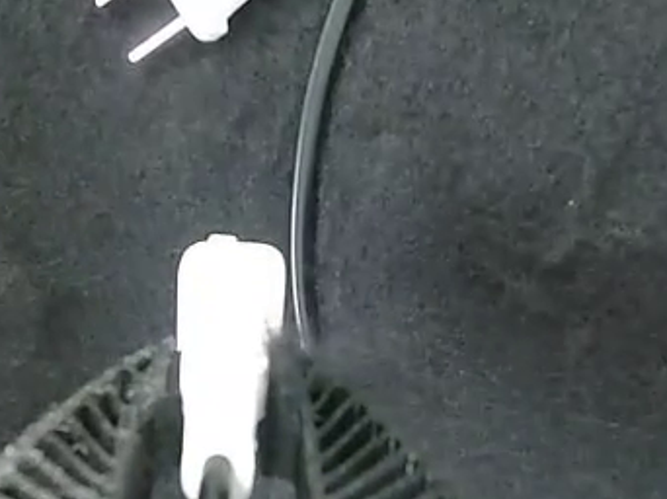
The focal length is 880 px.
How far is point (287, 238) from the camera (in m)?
0.18
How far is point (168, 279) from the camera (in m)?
0.19
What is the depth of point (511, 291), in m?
0.18
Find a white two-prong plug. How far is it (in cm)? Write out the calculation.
Position in the image: (229, 349)
Opposite edges: (180, 369), (268, 375)
Span in pixels = sqrt((268 - 180)^2 + (375 - 369)^2) = 88 px
True span: about 1.2 cm
Distance = focal length * true span / span in pixels = 880 * 1.2 / 88 = 12.0 cm
